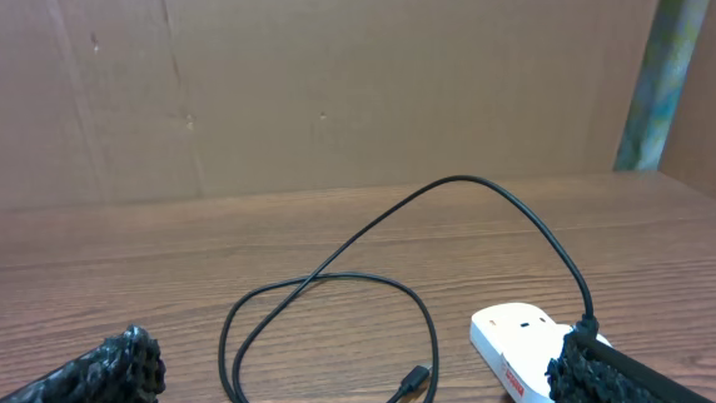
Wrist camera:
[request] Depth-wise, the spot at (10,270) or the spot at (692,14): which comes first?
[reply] The spot at (10,270)
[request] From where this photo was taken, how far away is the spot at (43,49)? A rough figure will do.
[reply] 53 centimetres
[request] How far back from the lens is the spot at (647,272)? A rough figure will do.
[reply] 42 centimetres
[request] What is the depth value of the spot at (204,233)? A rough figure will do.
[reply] 53 centimetres
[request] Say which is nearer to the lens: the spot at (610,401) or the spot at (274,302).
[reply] The spot at (610,401)
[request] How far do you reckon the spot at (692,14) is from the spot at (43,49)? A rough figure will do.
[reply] 89 centimetres
